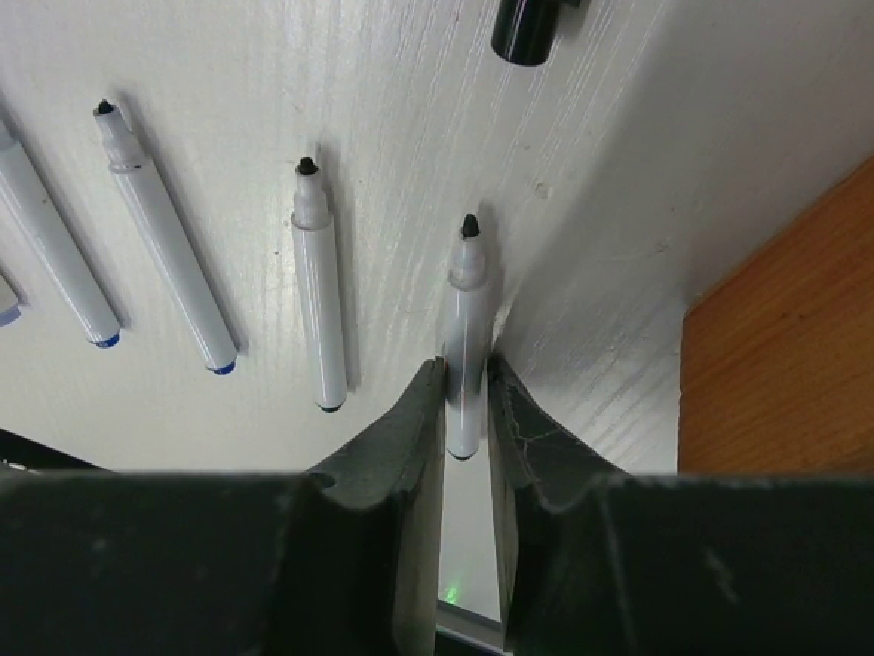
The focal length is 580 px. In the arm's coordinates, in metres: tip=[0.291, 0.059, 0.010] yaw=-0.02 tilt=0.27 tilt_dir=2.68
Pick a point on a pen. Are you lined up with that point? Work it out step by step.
Pen: at (134, 169)
Spot straight below the gripper: (467, 367)
Offset right in the image ~ -0.073 m
Offset up in the image ~ 0.050 m
Image right, in the arm's axes = (cos(yaw), sin(yaw)) = (cos(-0.02), sin(-0.02)) = (1.000, -0.020)
Image up, in the arm's axes = (-sin(yaw), cos(yaw)) = (0.020, 1.000)
Move = offset right * image right + offset up * image up = -0.073 * (1.000, -0.020) + 0.050 * (0.020, 1.000) = (-0.072, 0.051) m
New position = tip + move = (0.291, 0.059) + (-0.072, 0.051) = (0.219, 0.110) m
Length of the move = sqrt((-0.072)**2 + 0.051**2) = 0.088 m
Lined up (within 0.02 m)? 0.088 >= 0.02, so no
